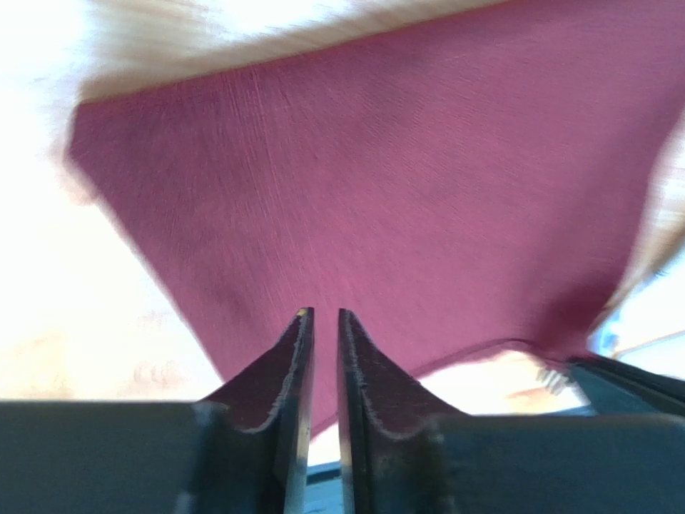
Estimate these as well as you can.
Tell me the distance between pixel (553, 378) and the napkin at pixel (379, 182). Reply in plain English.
It comes to 0.339 m.
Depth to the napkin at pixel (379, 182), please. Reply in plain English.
0.207 m.
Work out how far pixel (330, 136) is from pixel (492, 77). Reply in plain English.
roughly 0.071 m
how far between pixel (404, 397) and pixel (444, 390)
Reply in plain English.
I'd say 0.325 m.
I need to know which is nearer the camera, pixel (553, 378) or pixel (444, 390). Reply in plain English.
Pixel (444, 390).
